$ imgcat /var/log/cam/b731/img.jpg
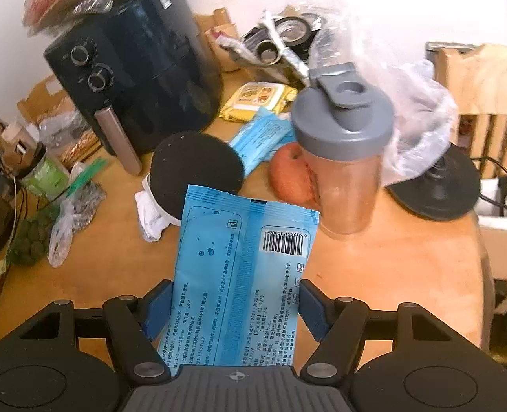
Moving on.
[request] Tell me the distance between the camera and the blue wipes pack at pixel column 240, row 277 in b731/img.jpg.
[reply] 14 cm from the camera.
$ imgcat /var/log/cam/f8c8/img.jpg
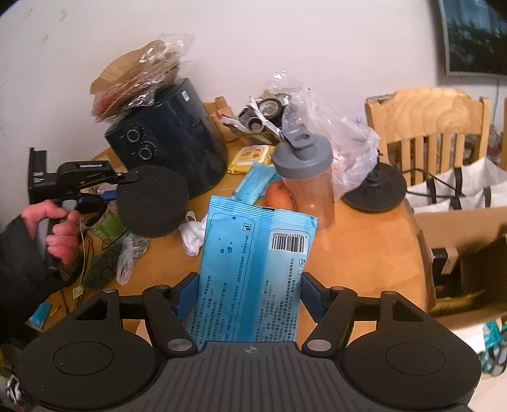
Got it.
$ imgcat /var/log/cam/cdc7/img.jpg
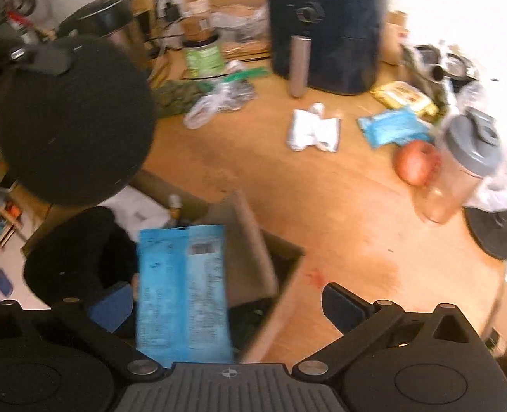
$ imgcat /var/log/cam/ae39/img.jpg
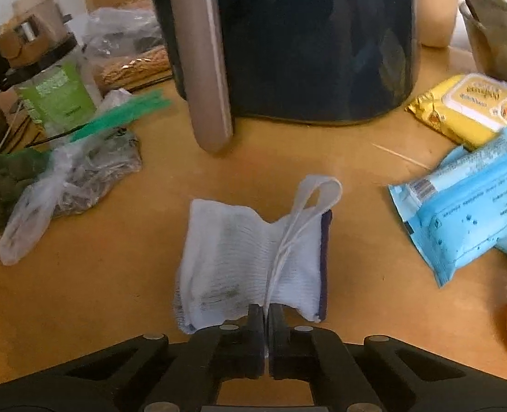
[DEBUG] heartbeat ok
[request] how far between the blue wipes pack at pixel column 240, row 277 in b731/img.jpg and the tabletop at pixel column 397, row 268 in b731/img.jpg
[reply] Around 23 cm, point to point.
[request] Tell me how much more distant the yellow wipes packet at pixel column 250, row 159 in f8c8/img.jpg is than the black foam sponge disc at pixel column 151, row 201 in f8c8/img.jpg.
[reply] About 25 cm.
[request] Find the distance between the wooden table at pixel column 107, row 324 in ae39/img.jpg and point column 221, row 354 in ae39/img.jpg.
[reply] They're about 14 cm apart.
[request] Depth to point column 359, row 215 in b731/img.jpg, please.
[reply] It's 30 cm away.
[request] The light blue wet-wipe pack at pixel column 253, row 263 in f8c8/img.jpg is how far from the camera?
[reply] Approximately 14 cm.
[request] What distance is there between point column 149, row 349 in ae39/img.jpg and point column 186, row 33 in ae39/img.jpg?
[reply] That's roughly 19 cm.
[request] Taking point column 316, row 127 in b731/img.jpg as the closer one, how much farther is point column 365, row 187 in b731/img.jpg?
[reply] Estimated 5 cm.
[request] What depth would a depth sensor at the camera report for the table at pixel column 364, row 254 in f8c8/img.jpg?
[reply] 36 cm or so.
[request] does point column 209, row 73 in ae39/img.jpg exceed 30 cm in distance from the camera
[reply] nope
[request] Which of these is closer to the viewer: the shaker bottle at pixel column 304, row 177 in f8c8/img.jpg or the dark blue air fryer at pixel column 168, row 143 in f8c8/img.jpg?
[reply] The nearer one is the shaker bottle.
